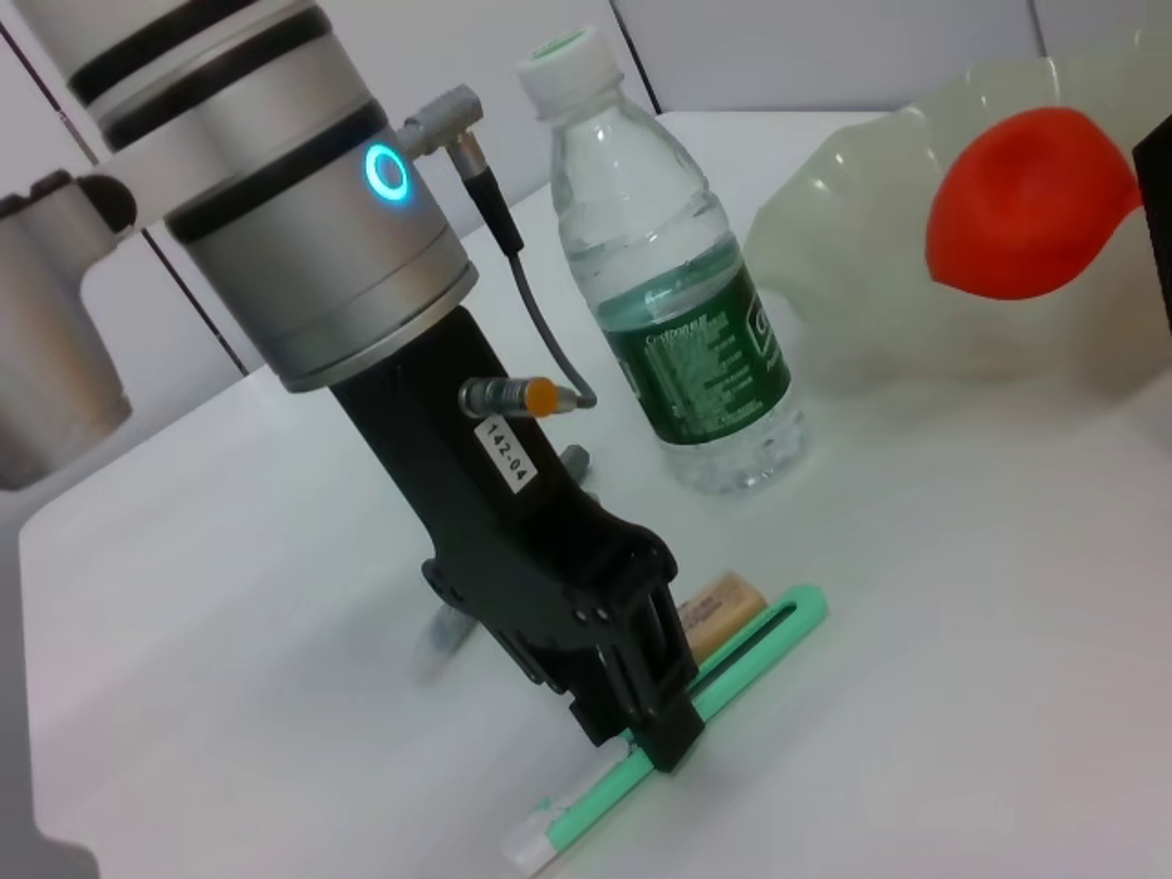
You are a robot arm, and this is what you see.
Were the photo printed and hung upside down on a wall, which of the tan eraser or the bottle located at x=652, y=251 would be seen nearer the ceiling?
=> the tan eraser
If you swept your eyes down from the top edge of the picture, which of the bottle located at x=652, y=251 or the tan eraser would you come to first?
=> the bottle
